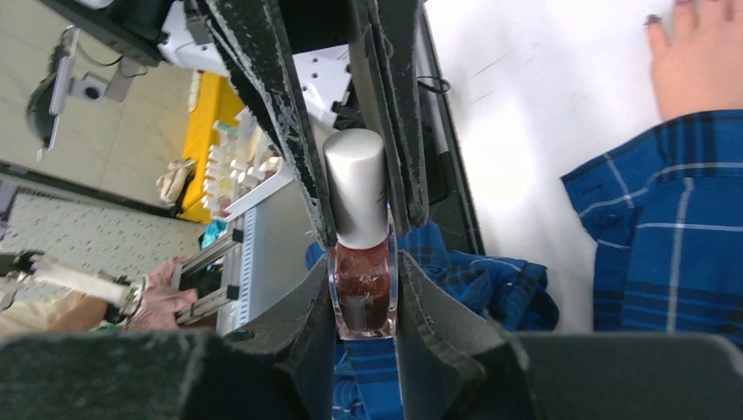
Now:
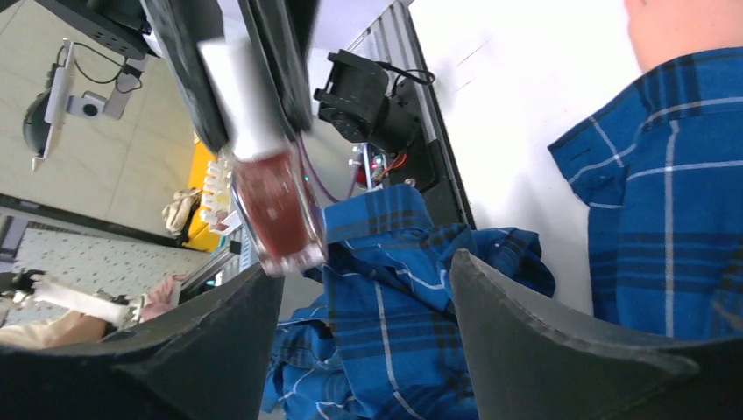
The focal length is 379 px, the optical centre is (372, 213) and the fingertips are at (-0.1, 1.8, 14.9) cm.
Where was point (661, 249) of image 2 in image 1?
[665, 302]
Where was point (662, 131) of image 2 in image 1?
[676, 186]
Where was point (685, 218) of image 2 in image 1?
[690, 275]
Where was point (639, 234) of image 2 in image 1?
[645, 284]
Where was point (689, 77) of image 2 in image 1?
[707, 135]
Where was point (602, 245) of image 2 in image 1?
[607, 283]
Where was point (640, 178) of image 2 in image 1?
[651, 229]
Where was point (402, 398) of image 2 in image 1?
out of view
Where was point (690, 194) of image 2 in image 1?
[697, 254]
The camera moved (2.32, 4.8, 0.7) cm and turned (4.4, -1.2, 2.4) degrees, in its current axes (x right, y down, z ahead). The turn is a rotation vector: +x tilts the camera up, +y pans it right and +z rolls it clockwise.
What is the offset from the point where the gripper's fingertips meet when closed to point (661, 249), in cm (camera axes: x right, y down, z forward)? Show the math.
In image 1: (665, 302)
Lens distortion: small
With the camera's turn undone = (665, 302) rotated by (-4.4, 1.2, -2.4) degrees = (688, 322)
Parallax in y = 322 − 249 = 73 px
Pixels from centre = 322 − 213 = 109 px
Depth = (focal length × move down − pixels from centre × move ahead) / parallax = (379 × 4.8 − 109 × 0.7) / 73 = (1819.2 − 76.3) / 73 = 1742.9 / 73 = 23.9 cm
Right of the camera ≈ 18.5 cm
Down from the camera ≈ 2.3 cm
Offset = (right, down, depth) − fingertips = (18.5, 2.3, 23.9) − (-0.1, 1.8, 14.9) = (18.6, 0.5, 9.0) cm
Is that point where the fingertips would close? no
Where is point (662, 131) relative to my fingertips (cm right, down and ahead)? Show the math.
In image 1: (676, 186)
Lens distortion: small
With the camera's turn undone = (676, 186) rotated by (-4.4, 1.2, -2.4) degrees = (687, 202)
Parallax in y = 202 − 131 = 71 px
Pixels from centre = 202 − 213 = -11 px
Depth = (focal length × move down − pixels from centre × move ahead) / parallax = (379 × 4.8 − (-11) × 0.7) / 71 = (1819.2 − (-7.7)) / 71 = 1826.9 / 71 = 25.7 cm
Right of the camera ≈ 19.9 cm
Down from the camera ≈ -5.6 cm
Offset = (right, down, depth) − fingertips = (19.9, -5.6, 25.7) − (-0.1, 1.8, 14.9) = (20.0, -7.4, 10.8) cm
Is that point where the fingertips would close? no
